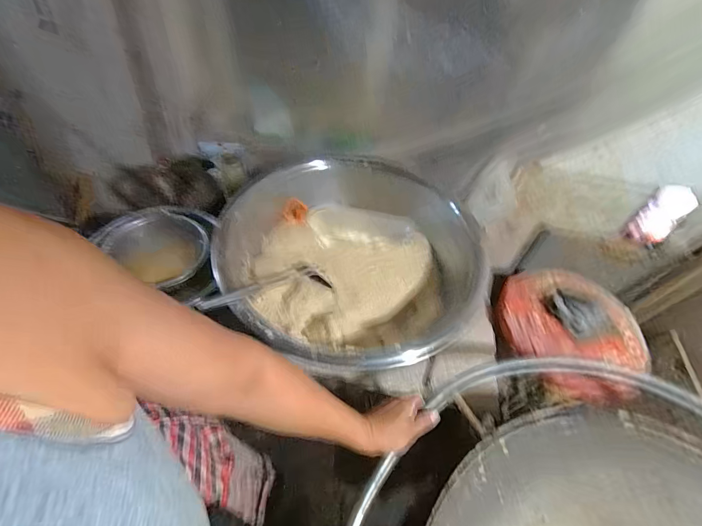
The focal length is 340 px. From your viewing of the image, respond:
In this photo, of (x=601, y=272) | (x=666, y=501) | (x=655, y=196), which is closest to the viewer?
(x=666, y=501)

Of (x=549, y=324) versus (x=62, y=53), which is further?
(x=62, y=53)

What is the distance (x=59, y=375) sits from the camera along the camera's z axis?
178 millimetres

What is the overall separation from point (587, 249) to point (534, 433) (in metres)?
0.720

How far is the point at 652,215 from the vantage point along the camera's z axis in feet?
2.952

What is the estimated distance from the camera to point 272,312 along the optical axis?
0.784m

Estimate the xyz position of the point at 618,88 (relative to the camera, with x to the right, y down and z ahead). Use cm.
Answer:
(55.3, -36.1, 70.0)

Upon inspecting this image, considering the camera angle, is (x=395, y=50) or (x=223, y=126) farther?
(x=223, y=126)

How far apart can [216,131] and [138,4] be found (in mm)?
342

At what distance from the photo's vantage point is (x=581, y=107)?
2.439 ft

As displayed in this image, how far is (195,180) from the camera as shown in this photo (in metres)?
0.904

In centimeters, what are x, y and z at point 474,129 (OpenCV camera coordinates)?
(30.5, -32.9, 83.4)

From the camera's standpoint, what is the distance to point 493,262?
110.1 cm

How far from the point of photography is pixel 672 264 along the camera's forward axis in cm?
96.2

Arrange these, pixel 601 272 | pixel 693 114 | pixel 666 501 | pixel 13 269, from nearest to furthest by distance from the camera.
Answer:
pixel 13 269 → pixel 666 501 → pixel 693 114 → pixel 601 272

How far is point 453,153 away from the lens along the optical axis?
88.3cm

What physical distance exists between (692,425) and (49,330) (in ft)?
2.940

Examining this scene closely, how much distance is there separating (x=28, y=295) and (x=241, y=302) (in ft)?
1.516

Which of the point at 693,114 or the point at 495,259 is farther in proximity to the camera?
the point at 495,259

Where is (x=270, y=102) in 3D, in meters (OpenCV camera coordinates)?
(-0.221, -0.442, 0.932)

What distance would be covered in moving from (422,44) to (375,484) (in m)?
0.801

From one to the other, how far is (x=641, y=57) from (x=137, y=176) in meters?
1.430

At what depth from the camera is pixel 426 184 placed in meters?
0.956
